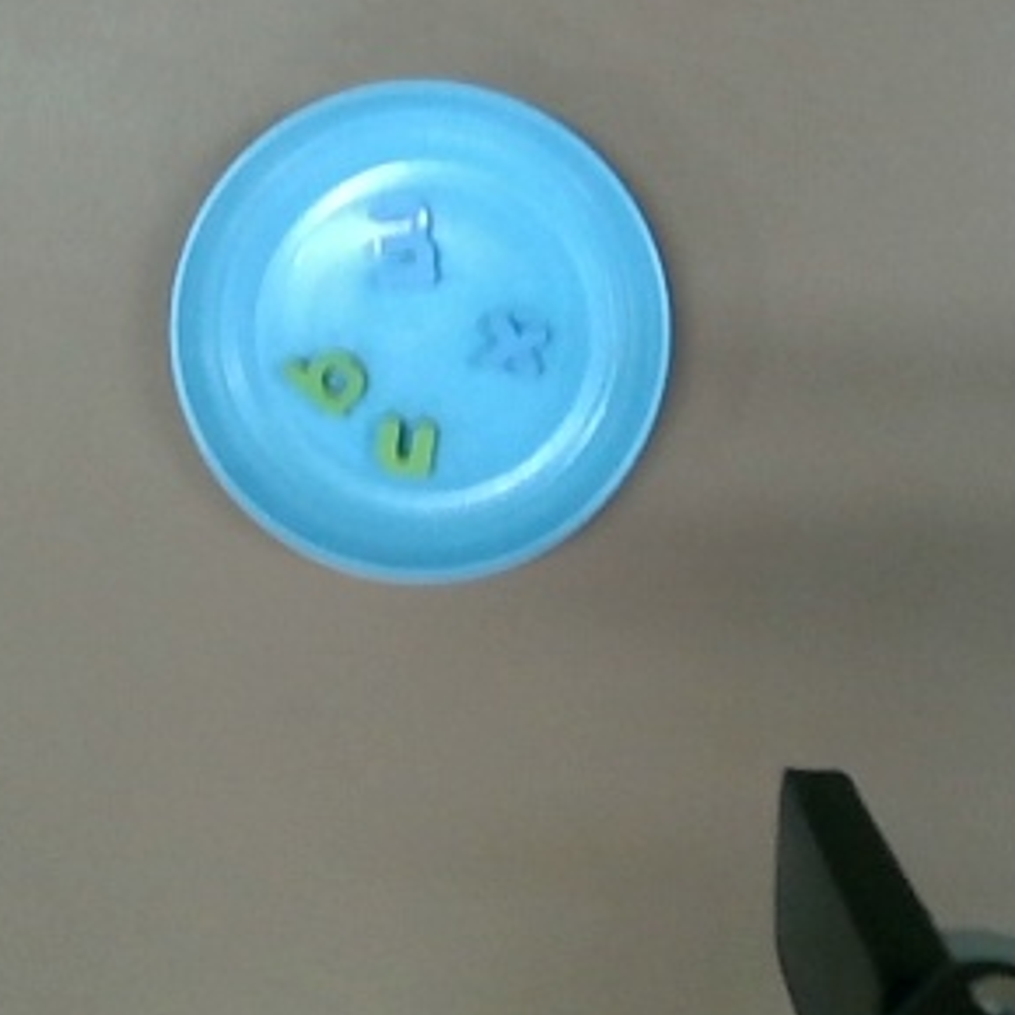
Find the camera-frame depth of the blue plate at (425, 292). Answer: 560 millimeters.
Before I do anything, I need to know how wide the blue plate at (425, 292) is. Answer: 199 millimeters.
